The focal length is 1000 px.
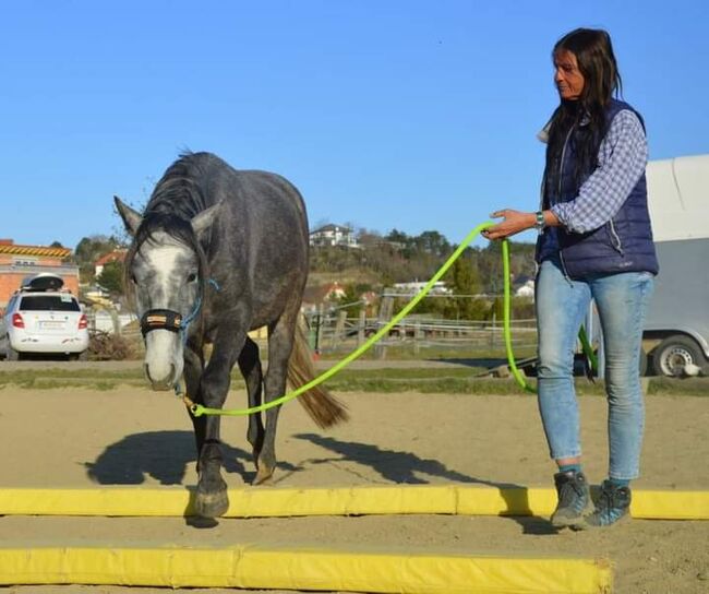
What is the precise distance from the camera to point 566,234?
4.61 m

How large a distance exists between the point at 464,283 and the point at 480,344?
7.58 meters

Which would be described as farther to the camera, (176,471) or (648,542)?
(176,471)

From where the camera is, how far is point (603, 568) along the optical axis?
341cm

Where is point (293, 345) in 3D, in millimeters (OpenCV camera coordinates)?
(-469, 376, 7773)

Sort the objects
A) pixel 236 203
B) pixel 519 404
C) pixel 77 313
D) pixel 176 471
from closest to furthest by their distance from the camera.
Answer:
pixel 236 203 < pixel 176 471 < pixel 519 404 < pixel 77 313

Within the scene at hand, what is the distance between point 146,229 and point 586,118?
7.09 ft

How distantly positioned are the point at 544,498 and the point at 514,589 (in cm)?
150

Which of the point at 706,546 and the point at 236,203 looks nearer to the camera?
the point at 706,546

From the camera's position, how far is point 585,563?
135 inches

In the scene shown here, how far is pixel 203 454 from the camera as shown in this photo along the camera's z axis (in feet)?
17.6

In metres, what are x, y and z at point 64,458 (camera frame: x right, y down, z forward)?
(-2.51, 1.40, 8.71)

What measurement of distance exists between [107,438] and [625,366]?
6.53 metres

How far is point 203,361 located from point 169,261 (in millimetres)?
1402

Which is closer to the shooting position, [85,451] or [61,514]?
[61,514]

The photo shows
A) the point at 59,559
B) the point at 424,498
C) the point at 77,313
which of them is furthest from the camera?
the point at 77,313

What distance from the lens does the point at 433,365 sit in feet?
68.4

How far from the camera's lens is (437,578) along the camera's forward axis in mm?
3682

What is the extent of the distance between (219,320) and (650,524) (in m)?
2.66

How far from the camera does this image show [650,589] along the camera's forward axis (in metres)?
3.70

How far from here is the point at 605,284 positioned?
178 inches

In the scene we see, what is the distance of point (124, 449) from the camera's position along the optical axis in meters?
9.16

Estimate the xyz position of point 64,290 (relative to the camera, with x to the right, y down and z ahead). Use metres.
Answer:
(-7.22, -0.15, 25.02)
